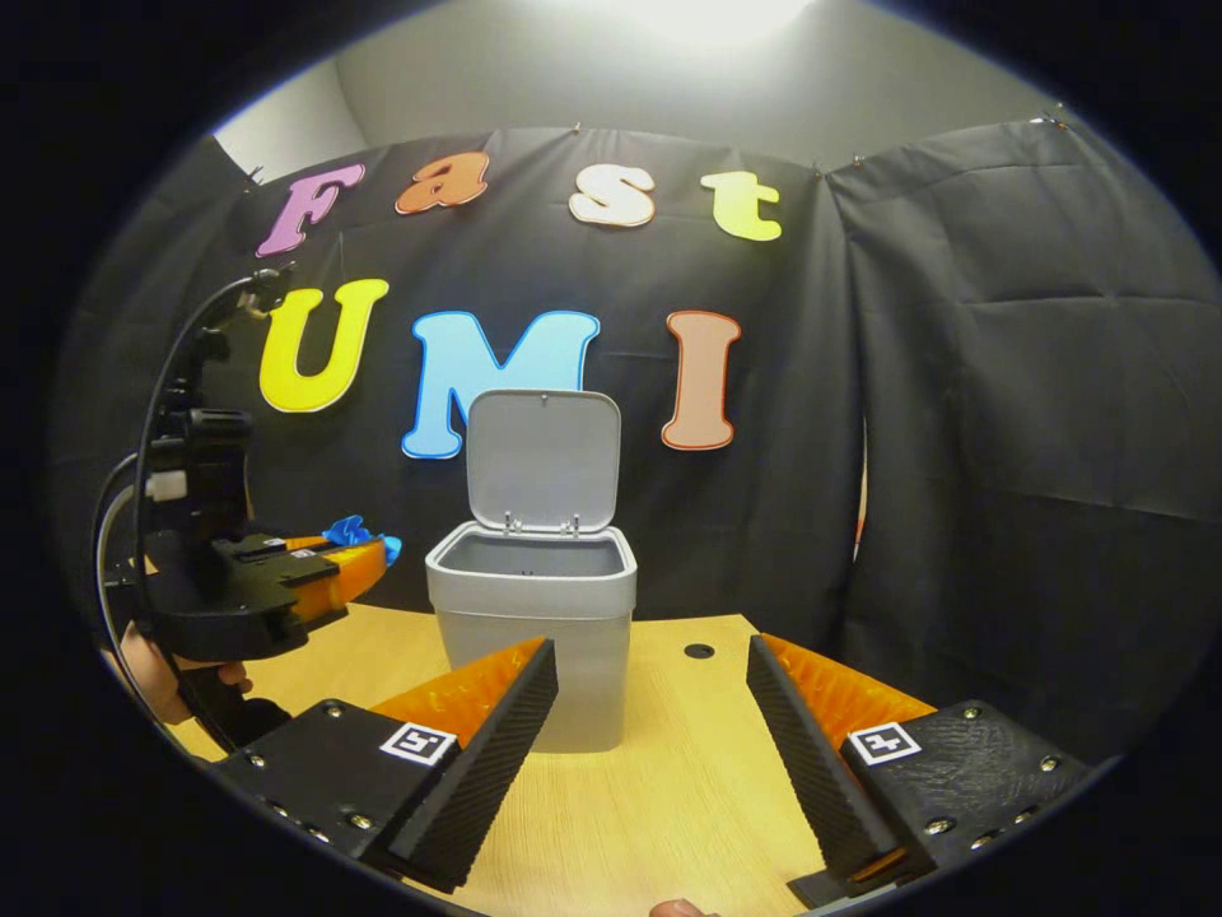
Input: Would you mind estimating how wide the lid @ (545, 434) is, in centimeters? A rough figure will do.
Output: 19
